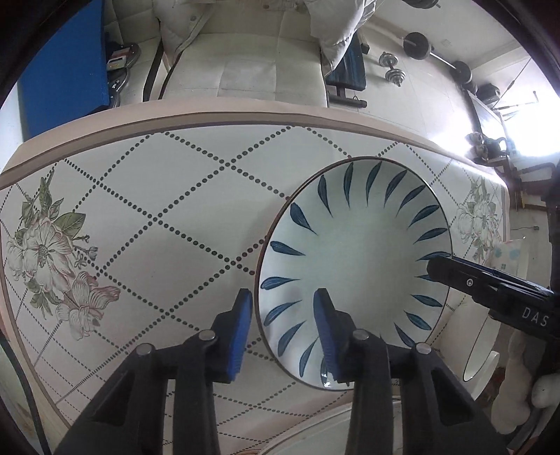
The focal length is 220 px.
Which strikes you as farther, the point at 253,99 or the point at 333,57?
the point at 333,57

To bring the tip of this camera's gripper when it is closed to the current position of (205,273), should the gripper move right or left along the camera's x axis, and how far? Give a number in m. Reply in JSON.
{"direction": "left", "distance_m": 0.049}

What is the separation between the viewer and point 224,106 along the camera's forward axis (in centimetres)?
13.8

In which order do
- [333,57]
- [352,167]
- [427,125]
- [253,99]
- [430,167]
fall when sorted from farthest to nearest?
[427,125], [333,57], [430,167], [253,99], [352,167]

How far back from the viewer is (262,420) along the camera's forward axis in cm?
14.6

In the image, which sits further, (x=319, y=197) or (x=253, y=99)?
(x=253, y=99)

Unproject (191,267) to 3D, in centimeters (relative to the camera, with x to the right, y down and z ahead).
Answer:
(-5.9, 1.9, 13.1)

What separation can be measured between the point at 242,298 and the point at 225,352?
39mm

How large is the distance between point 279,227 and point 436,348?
25.8 cm

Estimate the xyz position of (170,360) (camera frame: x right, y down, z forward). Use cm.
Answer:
(-4.3, 4.8, 6.6)

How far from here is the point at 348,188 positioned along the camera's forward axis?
13.6cm

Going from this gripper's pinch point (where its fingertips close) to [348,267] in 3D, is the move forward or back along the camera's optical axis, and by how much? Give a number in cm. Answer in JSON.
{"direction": "forward", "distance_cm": 2.1}

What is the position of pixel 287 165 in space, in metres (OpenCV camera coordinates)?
(0.004, -0.051, 0.142)

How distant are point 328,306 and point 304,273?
0.042 metres

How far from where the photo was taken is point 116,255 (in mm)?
118

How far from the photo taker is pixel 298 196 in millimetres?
118

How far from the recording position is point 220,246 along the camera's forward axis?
0.135 metres

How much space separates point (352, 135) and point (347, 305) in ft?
0.441

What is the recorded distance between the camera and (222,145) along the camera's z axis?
132mm

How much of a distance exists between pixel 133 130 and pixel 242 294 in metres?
0.142

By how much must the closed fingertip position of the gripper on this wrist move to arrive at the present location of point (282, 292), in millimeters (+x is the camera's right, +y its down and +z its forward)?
(1, -1, 2)

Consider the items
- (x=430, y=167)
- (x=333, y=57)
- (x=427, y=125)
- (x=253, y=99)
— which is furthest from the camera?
(x=427, y=125)

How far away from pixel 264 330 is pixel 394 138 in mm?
194

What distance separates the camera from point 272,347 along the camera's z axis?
122 mm

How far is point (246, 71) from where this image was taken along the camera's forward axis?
40.9 centimetres

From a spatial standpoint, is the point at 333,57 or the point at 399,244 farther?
the point at 333,57

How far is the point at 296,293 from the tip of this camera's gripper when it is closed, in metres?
0.013
